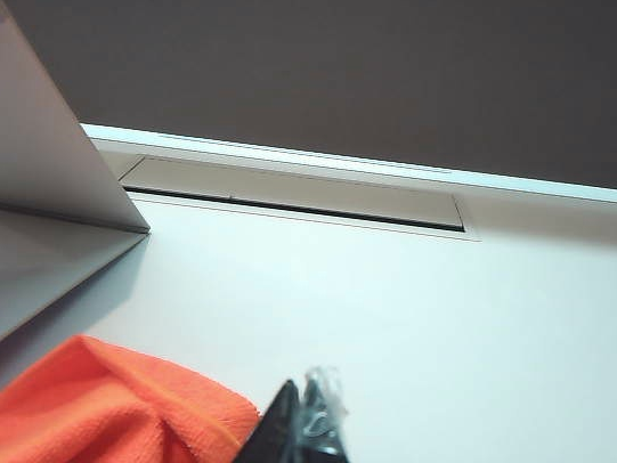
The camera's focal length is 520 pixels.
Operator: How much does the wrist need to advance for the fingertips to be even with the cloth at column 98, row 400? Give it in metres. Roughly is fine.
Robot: About 0.08 metres.
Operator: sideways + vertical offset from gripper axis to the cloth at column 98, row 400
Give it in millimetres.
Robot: Left: 105 millimetres, down: 119 millimetres.
